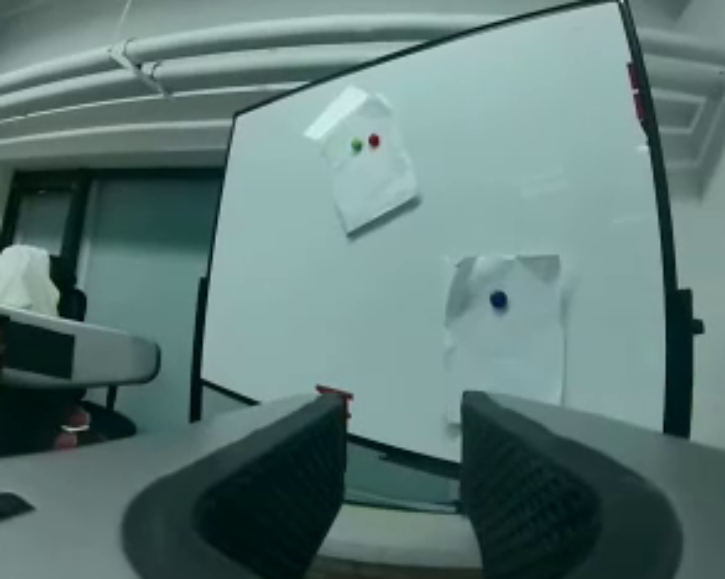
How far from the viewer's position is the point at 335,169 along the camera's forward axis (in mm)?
867

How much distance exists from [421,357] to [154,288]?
1.901 meters

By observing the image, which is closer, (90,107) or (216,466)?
(216,466)

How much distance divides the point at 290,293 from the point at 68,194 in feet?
7.916

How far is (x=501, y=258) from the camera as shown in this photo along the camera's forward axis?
2.035 ft

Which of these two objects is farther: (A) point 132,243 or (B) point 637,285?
(A) point 132,243

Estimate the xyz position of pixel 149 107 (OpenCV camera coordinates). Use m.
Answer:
(-1.148, -0.898, 1.698)

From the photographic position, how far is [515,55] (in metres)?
0.609

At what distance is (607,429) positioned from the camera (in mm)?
78

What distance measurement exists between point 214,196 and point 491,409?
2.160m

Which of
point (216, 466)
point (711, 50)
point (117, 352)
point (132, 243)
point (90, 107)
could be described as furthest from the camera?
point (132, 243)

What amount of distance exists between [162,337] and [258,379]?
1.376 metres

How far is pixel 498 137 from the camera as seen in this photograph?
63.0 centimetres

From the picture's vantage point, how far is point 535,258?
584mm

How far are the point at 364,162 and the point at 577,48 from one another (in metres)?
0.513

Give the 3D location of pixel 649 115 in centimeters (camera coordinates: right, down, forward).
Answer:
(47.6, -27.1, 46.6)

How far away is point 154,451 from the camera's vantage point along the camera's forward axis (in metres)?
0.077

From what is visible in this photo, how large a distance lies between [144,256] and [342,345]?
1837 mm

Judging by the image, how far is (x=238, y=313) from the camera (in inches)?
40.93

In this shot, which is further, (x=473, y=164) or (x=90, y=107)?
(x=90, y=107)

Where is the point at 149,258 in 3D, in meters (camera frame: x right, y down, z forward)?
(-1.262, -0.143, 2.106)

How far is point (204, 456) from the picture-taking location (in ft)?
0.257

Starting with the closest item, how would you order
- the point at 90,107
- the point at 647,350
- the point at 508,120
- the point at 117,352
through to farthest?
the point at 117,352 → the point at 647,350 → the point at 508,120 → the point at 90,107
